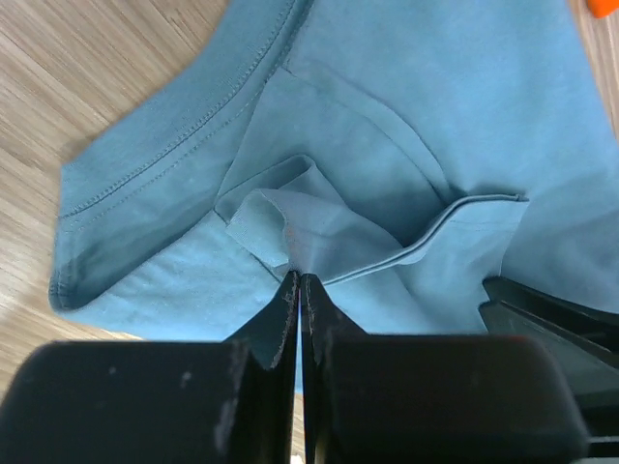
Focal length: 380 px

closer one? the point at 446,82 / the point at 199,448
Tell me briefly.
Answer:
I'd say the point at 199,448.
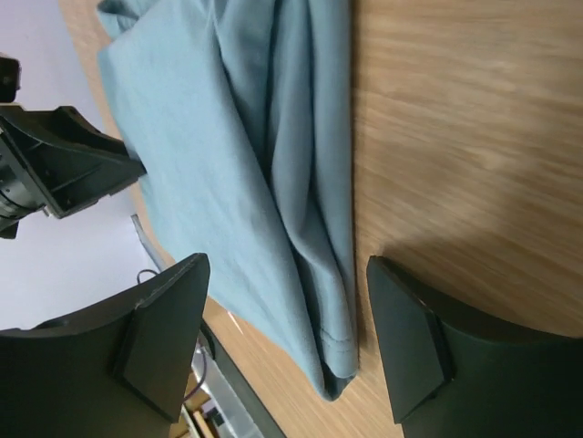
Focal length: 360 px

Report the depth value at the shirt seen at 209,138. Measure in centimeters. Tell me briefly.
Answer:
16.9 cm, roughly.
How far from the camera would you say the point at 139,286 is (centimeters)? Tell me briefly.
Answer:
Estimated at 10.4 cm.
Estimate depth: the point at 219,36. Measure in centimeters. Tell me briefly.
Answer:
13.3 cm.
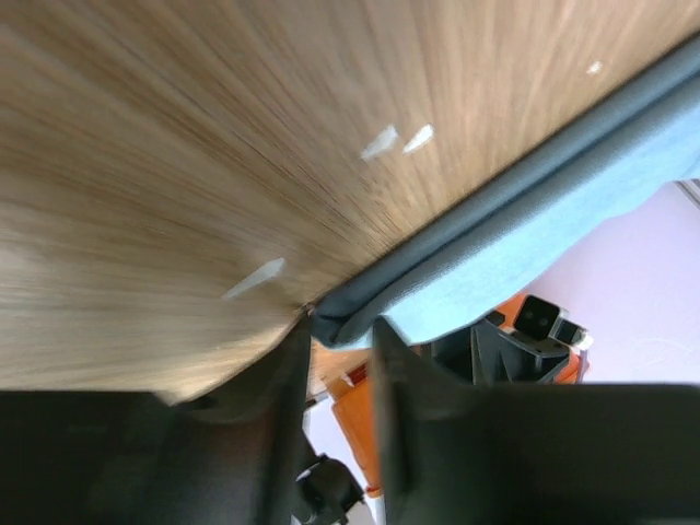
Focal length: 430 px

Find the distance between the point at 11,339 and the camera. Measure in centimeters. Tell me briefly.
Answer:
The camera is 6.1 cm from the point at 11,339.
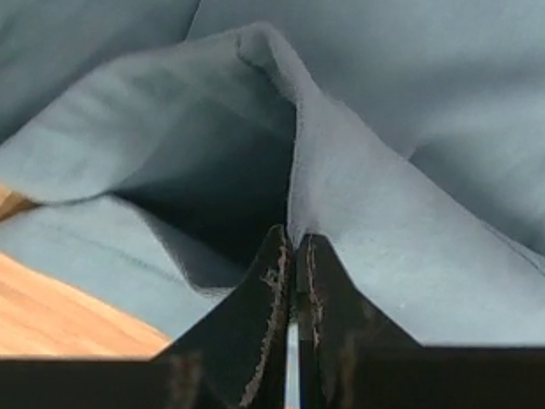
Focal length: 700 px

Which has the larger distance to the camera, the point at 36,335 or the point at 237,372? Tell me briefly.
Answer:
The farther one is the point at 36,335.
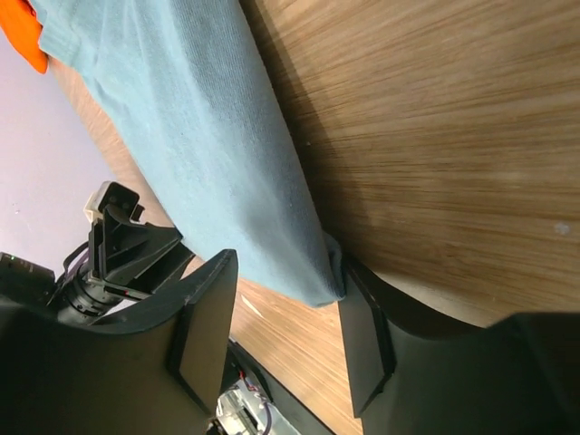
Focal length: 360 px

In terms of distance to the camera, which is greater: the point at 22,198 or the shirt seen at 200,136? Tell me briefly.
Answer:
I'd go with the point at 22,198.
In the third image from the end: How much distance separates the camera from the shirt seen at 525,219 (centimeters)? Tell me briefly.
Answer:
13.0 cm from the camera.
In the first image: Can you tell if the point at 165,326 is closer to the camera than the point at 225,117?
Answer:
No.
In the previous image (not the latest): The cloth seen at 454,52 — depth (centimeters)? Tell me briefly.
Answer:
The cloth seen at 454,52 sits about 22.5 cm away.
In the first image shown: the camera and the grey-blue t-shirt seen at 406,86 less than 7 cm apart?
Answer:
No.
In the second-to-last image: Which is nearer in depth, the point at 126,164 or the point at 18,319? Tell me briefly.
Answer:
Pretty sure it's the point at 126,164.
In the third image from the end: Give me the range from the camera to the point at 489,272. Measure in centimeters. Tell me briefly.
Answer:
Roughly 16.5 cm.
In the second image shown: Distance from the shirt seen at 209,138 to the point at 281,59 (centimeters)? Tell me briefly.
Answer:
Just about 5.7 cm.
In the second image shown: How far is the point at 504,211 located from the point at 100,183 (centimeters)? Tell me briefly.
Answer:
approx 31.4 cm
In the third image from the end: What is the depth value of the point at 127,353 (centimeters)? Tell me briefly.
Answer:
About 9.0 cm from the camera.
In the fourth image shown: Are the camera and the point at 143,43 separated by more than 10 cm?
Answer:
Yes.
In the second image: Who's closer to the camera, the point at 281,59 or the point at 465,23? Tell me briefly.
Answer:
It's the point at 465,23.
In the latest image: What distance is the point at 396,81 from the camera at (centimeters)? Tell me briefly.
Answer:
Around 8.8 cm.
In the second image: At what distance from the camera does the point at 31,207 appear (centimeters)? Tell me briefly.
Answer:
About 33.6 cm.
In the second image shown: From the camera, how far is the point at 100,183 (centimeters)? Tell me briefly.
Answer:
About 31.2 cm from the camera.
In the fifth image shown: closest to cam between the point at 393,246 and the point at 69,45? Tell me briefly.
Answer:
The point at 393,246, I think.
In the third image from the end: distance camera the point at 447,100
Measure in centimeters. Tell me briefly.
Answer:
That's 7.2 cm.
